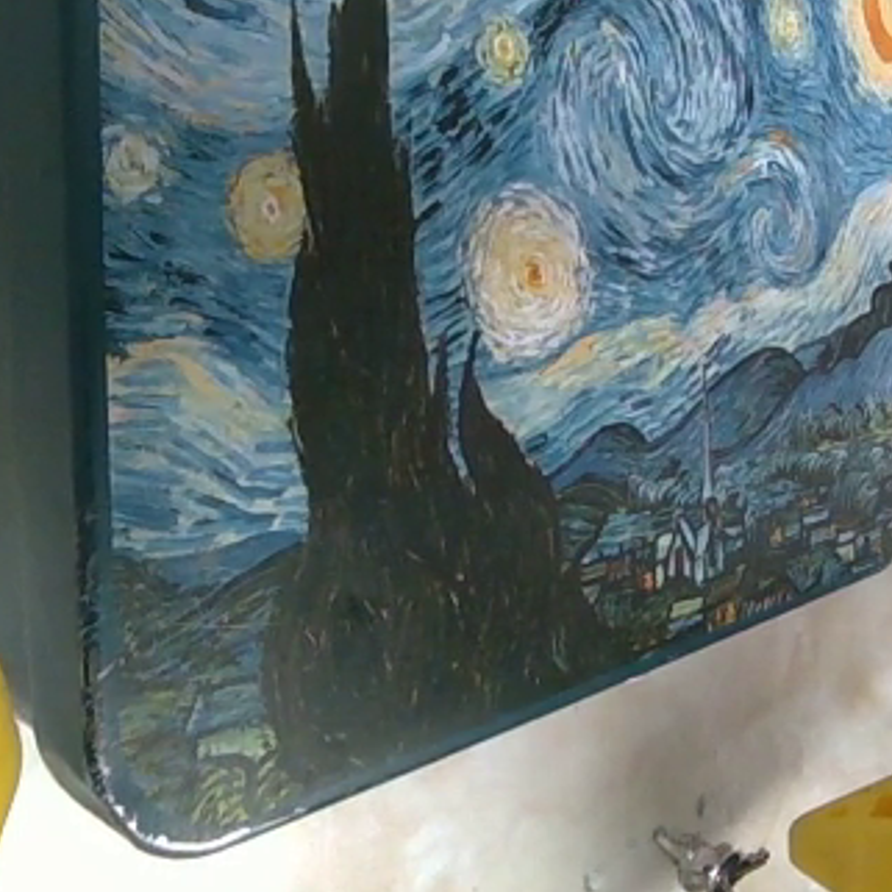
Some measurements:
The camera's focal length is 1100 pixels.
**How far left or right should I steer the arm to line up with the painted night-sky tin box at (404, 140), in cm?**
1.5 left

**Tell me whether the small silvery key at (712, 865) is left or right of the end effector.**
right

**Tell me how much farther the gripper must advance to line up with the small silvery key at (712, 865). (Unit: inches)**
5.4

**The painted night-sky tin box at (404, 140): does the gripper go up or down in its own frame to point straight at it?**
up

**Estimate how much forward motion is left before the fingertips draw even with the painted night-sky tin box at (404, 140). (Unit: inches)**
2.3

